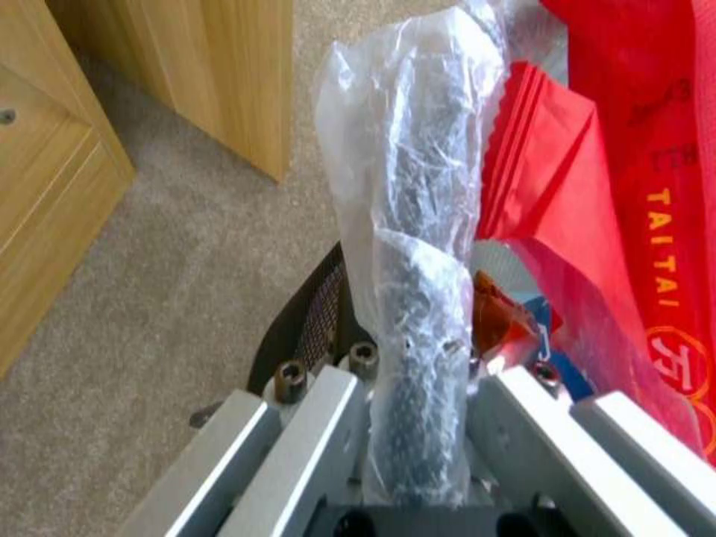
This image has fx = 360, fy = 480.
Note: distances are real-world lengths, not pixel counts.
What is the distance between the spot at x=272, y=162 and the spot at x=450, y=435, measured point to point? No need to be exact.
~43 centimeters.

Now find how far the spot at x=281, y=206 is from the spot at x=541, y=494. No need to be exact.
~46 centimeters.

the depth at the spot at x=541, y=494? No need to be exact.
~7 centimeters.

How much distance separates the camera from the spot at x=272, y=162? No need to be exact.
~48 centimeters.

Can you tell how far the spot at x=450, y=435 is from the camera? No need to be exact.
~9 centimeters.

From this vantage point, how far off is the spot at x=281, y=206? No need to be exact.
~50 centimeters.

The spot at x=131, y=160: less than 80 centimeters from camera? Write 1 for yes and 0 for no.
1

Distance from the spot at x=131, y=160 to the spot at x=329, y=224? No need to be exact.
~27 centimeters.

